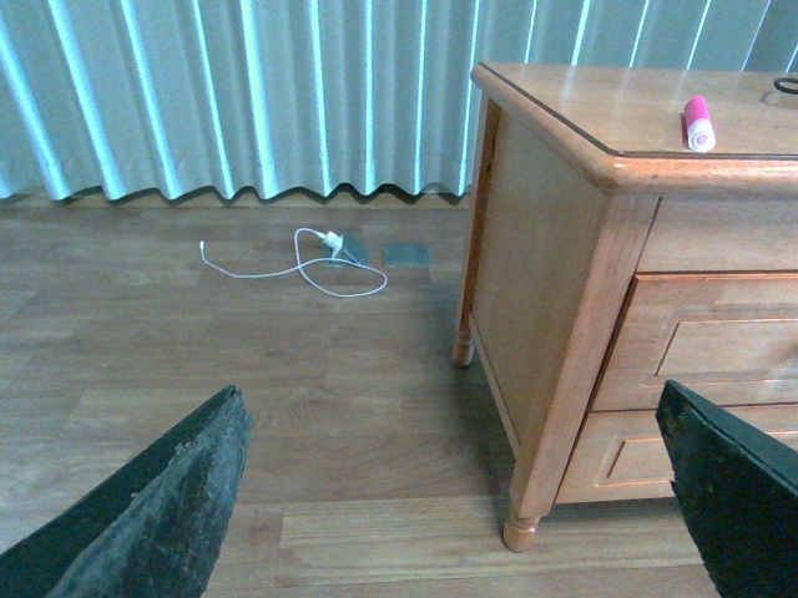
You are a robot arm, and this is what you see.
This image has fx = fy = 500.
the drawer at (718, 333) L-R distance from jaws: right: 26.6 centimetres
fingertips to the pink marker at (696, 112): 39.4 centimetres
fingertip approach offset of the drawer at (718, 333): 27.7 centimetres
